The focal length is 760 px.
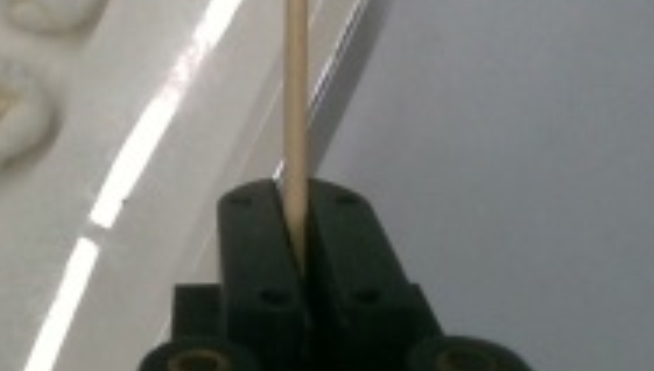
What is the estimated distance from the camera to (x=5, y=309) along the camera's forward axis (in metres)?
0.141

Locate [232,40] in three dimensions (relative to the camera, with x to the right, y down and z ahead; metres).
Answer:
(-0.020, -0.030, 0.155)

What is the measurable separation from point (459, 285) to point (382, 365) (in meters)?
0.081

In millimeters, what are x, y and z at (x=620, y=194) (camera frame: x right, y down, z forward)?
(56, 2, 159)

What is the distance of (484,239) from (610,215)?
25 millimetres

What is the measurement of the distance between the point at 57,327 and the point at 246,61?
65mm

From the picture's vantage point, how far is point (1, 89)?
0.458ft

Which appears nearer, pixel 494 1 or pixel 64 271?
pixel 64 271

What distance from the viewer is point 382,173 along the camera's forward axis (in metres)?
0.155

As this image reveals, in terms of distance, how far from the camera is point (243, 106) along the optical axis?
0.501 feet

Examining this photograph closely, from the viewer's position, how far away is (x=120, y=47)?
0.152 meters

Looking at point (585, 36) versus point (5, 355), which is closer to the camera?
point (5, 355)

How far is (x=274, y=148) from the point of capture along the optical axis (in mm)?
152

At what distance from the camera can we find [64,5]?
14.9 cm

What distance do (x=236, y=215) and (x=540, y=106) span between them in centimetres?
8.7

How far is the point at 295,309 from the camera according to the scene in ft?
0.248

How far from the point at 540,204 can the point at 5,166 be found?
0.350ft

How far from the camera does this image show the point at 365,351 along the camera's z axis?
7.4cm

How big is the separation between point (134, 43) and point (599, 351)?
10.9 cm

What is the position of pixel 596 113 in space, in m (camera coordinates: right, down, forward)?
(0.053, -0.014, 0.161)
